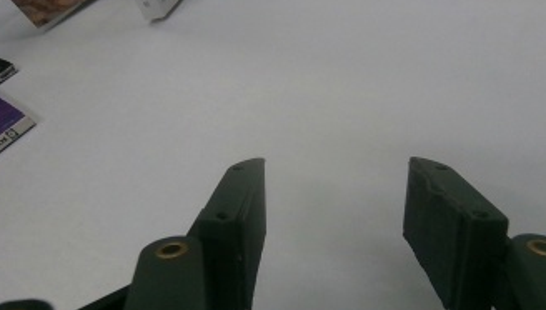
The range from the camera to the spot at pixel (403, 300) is 4.3 inches.
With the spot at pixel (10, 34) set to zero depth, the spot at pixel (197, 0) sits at -2.9 inches.
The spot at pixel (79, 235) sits 6.7 inches from the camera.
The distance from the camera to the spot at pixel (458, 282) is 2.8 inches.
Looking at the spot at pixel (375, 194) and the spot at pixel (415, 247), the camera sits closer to the spot at pixel (415, 247).
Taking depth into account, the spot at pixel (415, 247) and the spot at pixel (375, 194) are 1.6 inches apart.
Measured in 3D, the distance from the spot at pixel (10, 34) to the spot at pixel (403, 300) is 16.9 inches.
